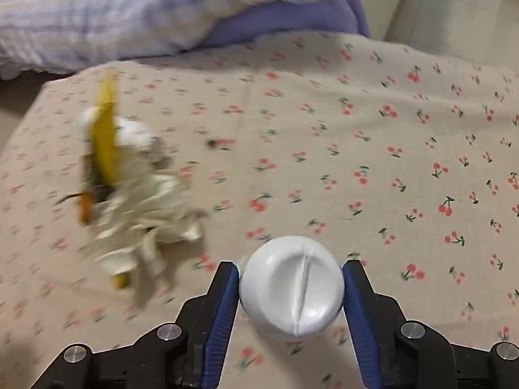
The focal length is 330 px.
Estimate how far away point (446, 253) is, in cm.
22.4
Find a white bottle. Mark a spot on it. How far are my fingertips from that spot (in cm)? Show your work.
Where the fingertips would meet: at (293, 278), depth ≈ 12.9 cm
White bottle: at (290, 284), depth ≈ 10.7 cm
Ahead = object depth - fingertip depth = 10.7 - 12.9 = -2.2 cm
Right of the fingertips ≈ -0.1 cm
Down from the fingertips ≈ -0.4 cm
Total distance = √(ahead² + right² + down²) = √((-2.2)² + (-0.1)² + (-0.4)²) = 2.2 cm
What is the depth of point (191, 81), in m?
0.351
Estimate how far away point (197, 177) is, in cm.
27.3
